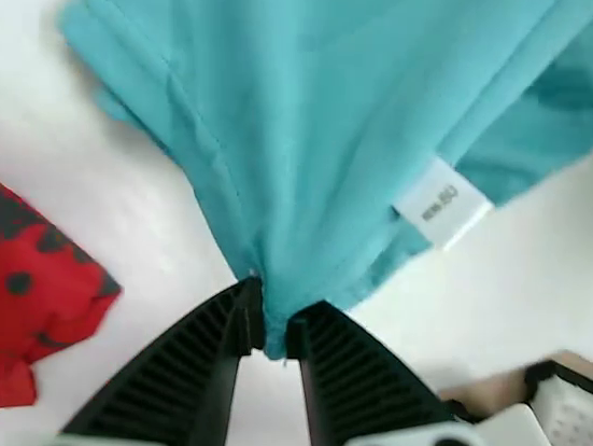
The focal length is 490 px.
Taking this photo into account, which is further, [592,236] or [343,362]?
[592,236]

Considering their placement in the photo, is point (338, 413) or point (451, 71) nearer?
point (338, 413)

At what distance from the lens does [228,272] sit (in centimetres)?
21.6

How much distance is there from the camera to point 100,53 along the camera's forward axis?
0.159 meters

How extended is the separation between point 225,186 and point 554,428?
0.706 feet

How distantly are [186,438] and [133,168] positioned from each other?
0.134 meters

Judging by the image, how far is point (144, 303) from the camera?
22.2 cm

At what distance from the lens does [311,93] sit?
0.152 m

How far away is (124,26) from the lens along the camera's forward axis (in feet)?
0.517

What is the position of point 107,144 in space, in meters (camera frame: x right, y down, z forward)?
(-0.073, -0.030, 0.186)

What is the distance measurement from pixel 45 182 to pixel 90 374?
0.102 meters

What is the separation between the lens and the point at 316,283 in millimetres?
132

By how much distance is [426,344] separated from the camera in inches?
9.60

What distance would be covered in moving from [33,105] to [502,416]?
252mm

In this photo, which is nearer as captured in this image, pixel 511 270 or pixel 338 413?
pixel 338 413

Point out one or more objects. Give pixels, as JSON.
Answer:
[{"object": "small white label", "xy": [441, 201]}]

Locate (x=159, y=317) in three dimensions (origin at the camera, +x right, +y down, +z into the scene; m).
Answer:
(-0.063, 0.044, 0.226)

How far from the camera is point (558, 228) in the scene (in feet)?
0.706
